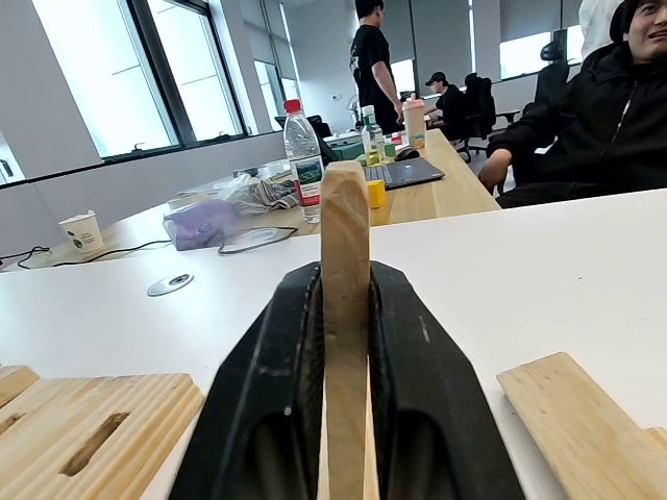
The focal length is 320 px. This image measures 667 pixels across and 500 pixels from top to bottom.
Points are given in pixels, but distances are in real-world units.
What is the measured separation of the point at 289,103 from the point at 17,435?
554 mm

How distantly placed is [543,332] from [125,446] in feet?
0.82

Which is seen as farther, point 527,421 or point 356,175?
point 527,421

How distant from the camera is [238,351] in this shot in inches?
2.55

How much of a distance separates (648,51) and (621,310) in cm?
101.2

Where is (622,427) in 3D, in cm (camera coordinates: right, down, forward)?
(12.0, 7.3, 13.5)

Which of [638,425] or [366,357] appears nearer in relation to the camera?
[366,357]

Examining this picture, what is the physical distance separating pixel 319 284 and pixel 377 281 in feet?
0.05

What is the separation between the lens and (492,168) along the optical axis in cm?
91.8

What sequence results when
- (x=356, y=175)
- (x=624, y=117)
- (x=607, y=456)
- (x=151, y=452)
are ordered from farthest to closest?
(x=624, y=117)
(x=151, y=452)
(x=607, y=456)
(x=356, y=175)

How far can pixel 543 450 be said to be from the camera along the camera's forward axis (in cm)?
13.3

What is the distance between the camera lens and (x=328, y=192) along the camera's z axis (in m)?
0.08

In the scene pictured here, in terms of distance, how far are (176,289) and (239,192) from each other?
47.0 cm

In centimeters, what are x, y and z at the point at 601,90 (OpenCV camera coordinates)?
(71.3, -46.0, 86.3)

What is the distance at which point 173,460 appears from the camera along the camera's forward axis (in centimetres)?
17.6

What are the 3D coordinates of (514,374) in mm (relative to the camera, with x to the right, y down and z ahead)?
(90, 61, 166)

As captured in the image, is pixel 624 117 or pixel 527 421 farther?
pixel 624 117

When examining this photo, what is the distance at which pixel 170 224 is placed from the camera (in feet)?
2.02

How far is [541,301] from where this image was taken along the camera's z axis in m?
0.23

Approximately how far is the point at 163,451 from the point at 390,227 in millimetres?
339

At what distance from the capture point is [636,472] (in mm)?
119

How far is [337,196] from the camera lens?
0.08 metres

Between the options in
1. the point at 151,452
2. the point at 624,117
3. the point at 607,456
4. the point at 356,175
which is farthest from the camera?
the point at 624,117
